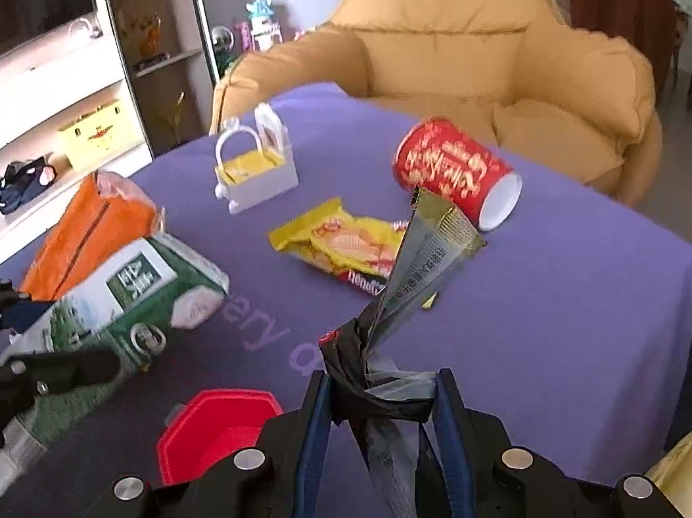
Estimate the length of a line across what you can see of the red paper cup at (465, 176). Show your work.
Real size ≈ 10.1 cm
Edge pixels: (403, 140), (514, 206)
Apparent size = √((514 - 403)² + (206 - 140)²) = 129 px
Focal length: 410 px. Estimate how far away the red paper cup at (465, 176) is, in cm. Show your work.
Depth = focal length × real size / apparent size = 410 × 10.1 / 129 = 32.1 cm
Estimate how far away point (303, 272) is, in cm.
28.5
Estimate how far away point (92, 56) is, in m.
1.160
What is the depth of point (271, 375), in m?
0.224
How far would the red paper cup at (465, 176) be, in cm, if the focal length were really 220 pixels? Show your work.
Depth = focal length × real size / apparent size = 220 × 10.1 / 129 = 17.2 cm
